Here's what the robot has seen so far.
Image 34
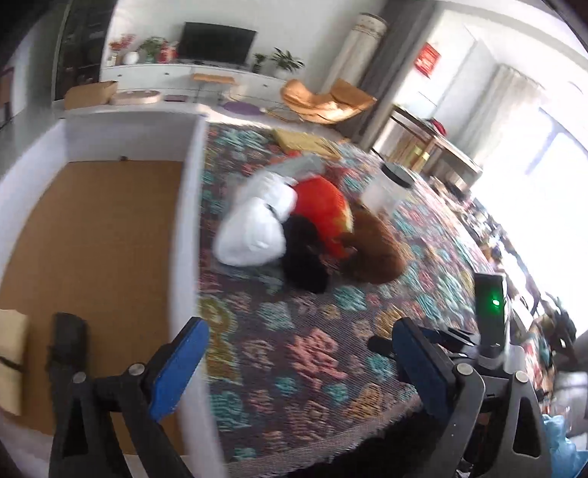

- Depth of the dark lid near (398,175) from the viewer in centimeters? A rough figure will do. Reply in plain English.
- Approximately 42 cm.
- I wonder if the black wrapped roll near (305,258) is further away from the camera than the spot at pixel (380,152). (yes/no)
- No.
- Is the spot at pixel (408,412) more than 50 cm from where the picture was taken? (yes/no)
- No.
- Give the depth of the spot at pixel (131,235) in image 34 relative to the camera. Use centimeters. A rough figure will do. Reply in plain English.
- About 24 cm from the camera.
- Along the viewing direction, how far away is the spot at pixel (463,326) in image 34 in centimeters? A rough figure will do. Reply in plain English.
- About 36 cm.
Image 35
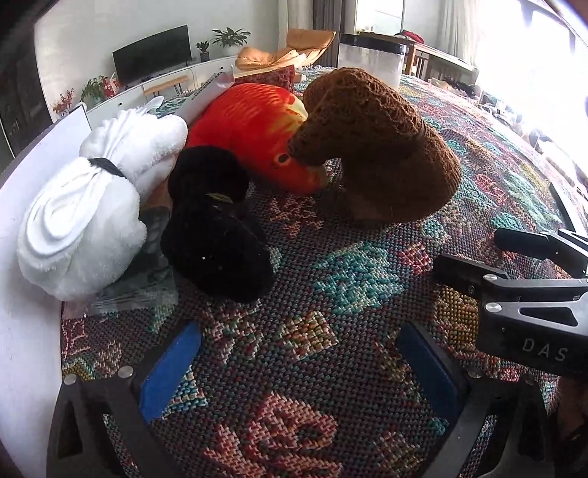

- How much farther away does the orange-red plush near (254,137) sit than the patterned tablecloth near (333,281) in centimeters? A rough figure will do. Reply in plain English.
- Roughly 4 cm farther from the camera.
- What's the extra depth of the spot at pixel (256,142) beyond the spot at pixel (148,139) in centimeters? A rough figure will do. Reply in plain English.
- Roughly 4 cm.
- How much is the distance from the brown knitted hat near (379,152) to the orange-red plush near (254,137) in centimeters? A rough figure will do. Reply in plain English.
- Around 9 cm.
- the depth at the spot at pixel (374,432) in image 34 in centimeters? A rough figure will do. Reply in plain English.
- Approximately 18 cm.
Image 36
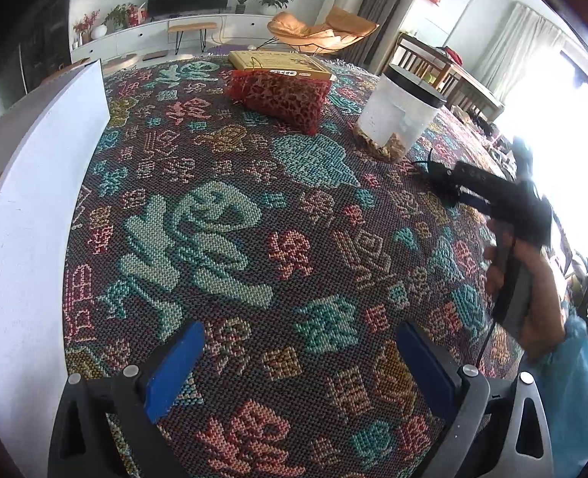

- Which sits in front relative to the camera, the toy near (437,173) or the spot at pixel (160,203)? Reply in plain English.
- The spot at pixel (160,203) sits closer.
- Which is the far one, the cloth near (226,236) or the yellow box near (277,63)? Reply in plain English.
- The yellow box is further.
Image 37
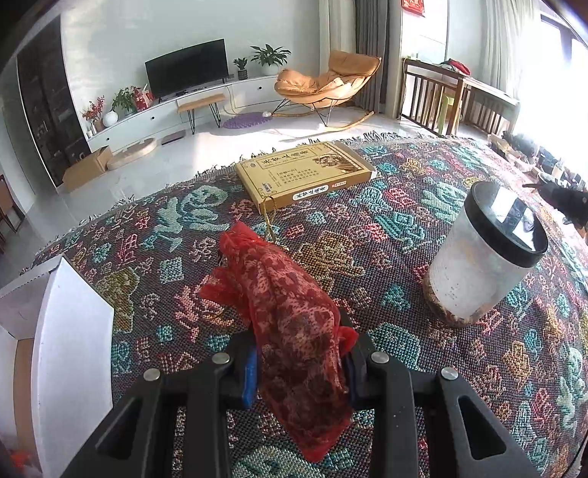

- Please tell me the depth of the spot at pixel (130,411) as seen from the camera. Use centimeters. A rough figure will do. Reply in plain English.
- The spot at pixel (130,411) sits about 4 cm away.
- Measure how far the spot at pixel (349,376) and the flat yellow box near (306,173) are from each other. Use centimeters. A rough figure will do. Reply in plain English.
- Approximately 30 cm.
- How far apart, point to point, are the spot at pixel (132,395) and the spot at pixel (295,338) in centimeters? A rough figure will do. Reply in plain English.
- About 7 cm, straight-line.
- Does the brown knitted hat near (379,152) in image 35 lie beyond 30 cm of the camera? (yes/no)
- No.
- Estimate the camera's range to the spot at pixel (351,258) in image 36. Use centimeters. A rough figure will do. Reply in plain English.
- Roughly 20 cm from the viewpoint.
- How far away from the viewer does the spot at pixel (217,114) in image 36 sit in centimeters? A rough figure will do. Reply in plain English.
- Roughly 26 cm from the viewpoint.
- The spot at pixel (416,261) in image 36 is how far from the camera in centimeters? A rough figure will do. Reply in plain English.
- Roughly 21 cm.
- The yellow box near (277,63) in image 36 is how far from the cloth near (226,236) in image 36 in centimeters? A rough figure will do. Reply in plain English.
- The distance is about 37 cm.
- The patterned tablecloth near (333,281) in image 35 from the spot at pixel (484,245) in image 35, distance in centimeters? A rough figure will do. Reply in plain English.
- About 13 cm, straight-line.
